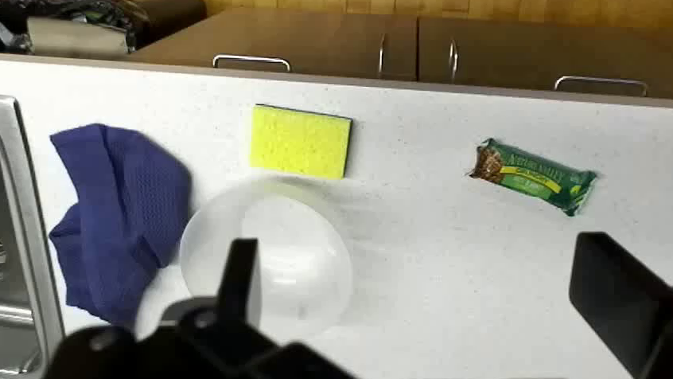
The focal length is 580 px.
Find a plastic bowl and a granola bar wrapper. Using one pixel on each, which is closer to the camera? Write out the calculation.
Plastic bowl: at (265, 209), depth ≈ 71.6 cm
Granola bar wrapper: at (512, 168), depth ≈ 64.5 cm
Depths: 64.5 < 71.6
Closer: granola bar wrapper
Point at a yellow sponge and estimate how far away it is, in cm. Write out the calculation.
Location: (300, 140)
Opposite edges: (252, 135), (347, 149)
Span in the image = √((347 − 252)² + (149 − 135)²) = 96 px
True span ≈ 11.0 cm
Distance from the camera = focal length × true span / span in the image = 580 × 11.0 / 96 = 66.5 cm
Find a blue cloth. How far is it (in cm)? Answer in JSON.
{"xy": [116, 233], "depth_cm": 70.9}
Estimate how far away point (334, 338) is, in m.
0.780
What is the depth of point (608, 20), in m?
1.307
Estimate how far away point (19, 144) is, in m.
0.733
